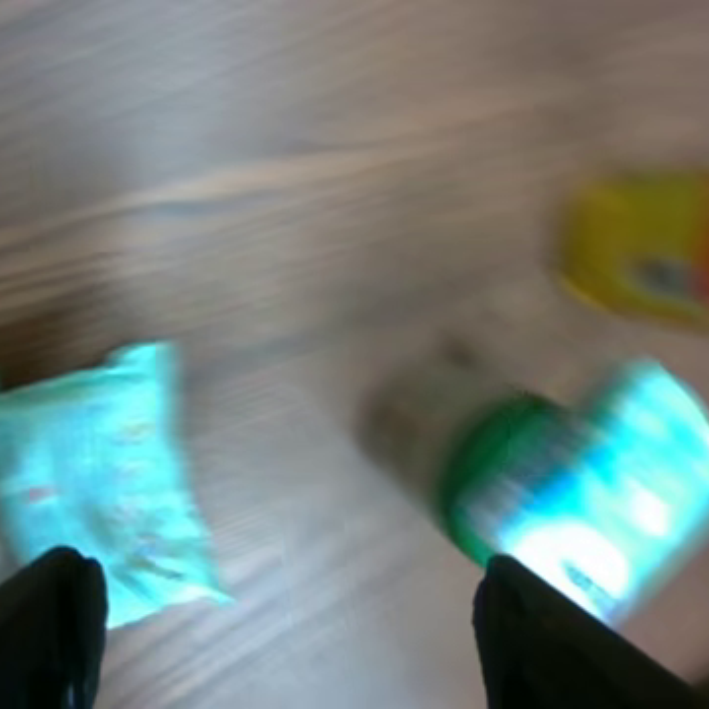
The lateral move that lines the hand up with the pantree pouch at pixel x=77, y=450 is 7.1 cm left.
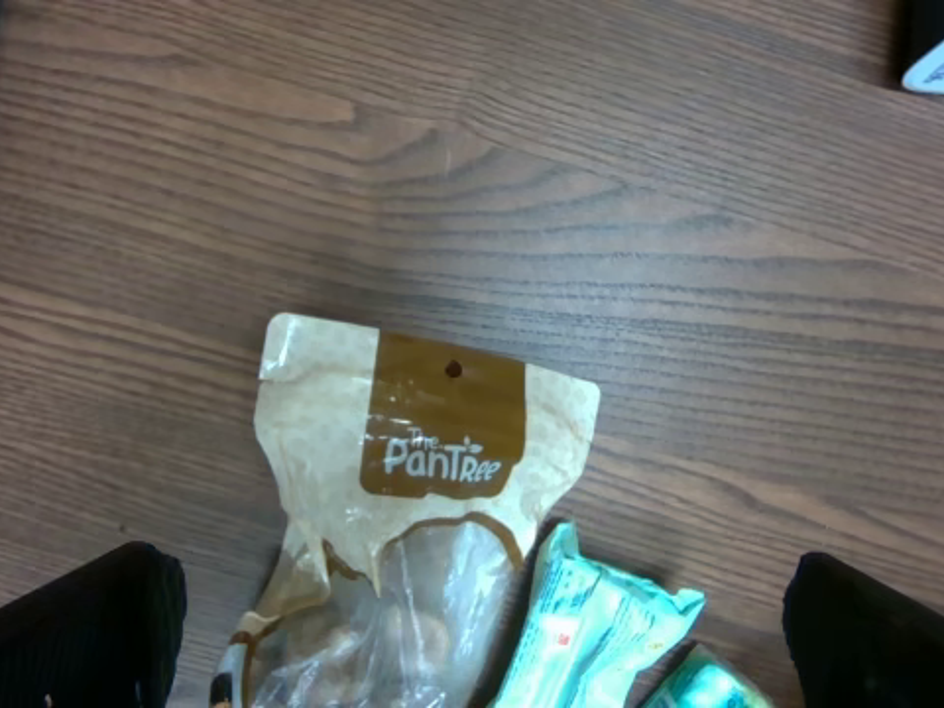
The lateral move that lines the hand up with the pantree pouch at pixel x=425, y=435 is 2.0 cm left.
